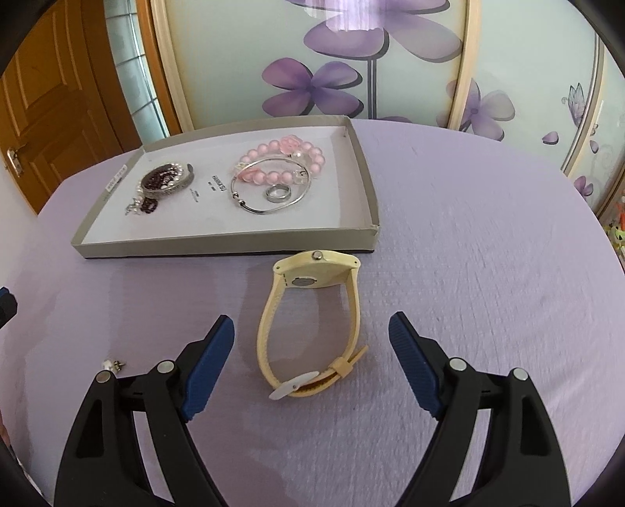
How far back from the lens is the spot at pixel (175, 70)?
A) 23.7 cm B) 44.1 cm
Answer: B
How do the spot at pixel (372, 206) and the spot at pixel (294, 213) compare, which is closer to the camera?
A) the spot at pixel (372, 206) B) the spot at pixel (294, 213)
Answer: A
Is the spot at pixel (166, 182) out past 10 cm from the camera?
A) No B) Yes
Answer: B
